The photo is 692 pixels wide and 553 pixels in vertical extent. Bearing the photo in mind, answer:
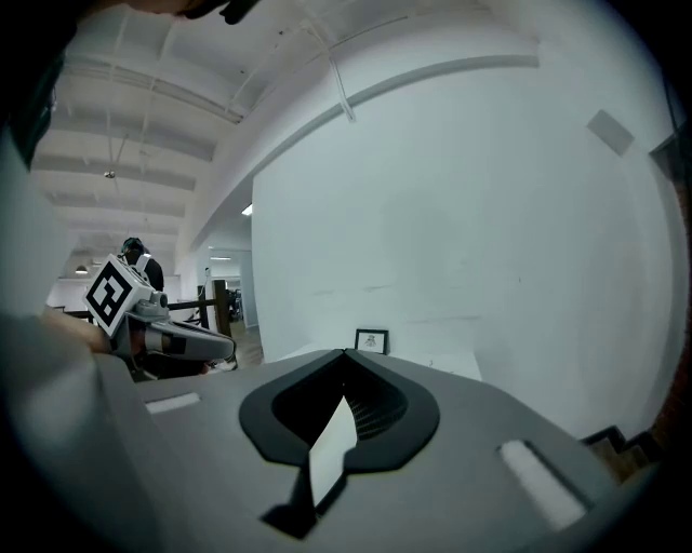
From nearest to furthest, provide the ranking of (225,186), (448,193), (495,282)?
(495,282) < (448,193) < (225,186)

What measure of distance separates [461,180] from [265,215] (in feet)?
3.972

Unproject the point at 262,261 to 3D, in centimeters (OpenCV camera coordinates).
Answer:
(-62.9, -7.6, 112.3)

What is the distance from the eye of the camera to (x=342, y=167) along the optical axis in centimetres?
76.1

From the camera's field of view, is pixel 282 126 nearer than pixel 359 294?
No

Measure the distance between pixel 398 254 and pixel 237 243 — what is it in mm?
5005

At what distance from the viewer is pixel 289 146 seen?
3.245 ft

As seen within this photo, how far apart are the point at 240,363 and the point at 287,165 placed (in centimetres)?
267.3

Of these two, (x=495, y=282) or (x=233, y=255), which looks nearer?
(x=495, y=282)

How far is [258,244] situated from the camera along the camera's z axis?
1151 millimetres

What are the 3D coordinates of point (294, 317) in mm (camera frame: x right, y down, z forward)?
(-319, 272, 942)

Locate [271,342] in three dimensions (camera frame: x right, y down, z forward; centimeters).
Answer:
(-55.4, 52.1, 108.1)

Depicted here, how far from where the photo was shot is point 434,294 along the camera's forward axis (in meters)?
0.563

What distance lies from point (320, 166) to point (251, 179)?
90.4cm

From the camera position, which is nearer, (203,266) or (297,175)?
(297,175)

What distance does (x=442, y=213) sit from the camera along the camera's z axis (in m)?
0.541

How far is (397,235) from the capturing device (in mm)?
632

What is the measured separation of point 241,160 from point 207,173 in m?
1.966

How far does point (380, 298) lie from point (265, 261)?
86.1 cm

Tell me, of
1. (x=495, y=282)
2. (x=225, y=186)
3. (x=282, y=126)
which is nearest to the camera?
(x=495, y=282)

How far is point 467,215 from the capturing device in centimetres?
49.4

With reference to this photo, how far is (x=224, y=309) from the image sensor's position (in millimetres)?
1876

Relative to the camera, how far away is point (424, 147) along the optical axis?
1.819 ft
